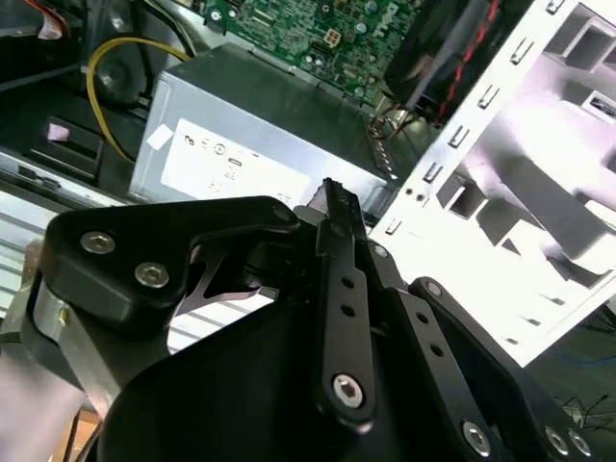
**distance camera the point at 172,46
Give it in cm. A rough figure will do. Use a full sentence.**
The point at 172,46 is at a depth of 32 cm.

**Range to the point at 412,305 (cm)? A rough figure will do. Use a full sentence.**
The point at 412,305 sits 10 cm from the camera.

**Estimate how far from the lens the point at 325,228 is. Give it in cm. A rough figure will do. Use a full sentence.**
Looking through the camera, the point at 325,228 is about 12 cm away.

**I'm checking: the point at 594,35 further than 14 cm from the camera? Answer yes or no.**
Yes

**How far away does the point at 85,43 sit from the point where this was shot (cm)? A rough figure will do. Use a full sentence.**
The distance between the lens and the point at 85,43 is 32 cm.

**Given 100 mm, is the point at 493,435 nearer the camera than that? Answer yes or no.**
Yes

